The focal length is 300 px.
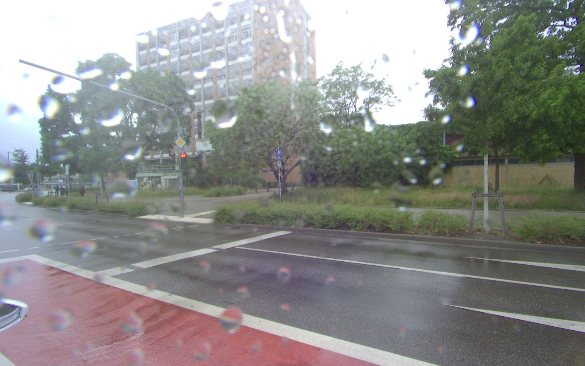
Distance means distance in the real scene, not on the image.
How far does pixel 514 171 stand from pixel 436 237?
20664mm

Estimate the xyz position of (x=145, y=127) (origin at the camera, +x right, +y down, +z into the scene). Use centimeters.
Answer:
(-2072, -822, 4212)

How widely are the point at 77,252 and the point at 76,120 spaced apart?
46.6m

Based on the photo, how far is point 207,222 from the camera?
43.0 feet

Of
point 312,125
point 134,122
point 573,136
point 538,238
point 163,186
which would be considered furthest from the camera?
point 134,122

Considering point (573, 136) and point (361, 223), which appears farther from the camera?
point (573, 136)

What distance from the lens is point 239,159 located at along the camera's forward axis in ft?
76.3

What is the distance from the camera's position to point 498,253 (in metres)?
6.77

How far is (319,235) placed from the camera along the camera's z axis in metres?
9.58

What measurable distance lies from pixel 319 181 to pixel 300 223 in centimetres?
1975

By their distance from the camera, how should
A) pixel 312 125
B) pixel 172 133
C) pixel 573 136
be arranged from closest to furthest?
pixel 573 136, pixel 312 125, pixel 172 133

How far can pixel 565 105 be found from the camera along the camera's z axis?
10.3m

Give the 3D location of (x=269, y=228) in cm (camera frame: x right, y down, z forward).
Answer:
(-85, 138, 1088)

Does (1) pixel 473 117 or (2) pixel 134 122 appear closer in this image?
(1) pixel 473 117

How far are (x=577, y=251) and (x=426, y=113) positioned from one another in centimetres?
442

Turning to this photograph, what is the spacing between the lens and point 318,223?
32.8 feet

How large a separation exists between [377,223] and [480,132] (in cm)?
372

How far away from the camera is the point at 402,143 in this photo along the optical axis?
2257 centimetres

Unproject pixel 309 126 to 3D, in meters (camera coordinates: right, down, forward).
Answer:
(1.28, -4.58, 22.98)

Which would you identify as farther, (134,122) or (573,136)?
(134,122)

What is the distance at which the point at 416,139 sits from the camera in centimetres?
2533

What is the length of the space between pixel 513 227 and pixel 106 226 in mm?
13876

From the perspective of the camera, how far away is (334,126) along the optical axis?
62.3ft
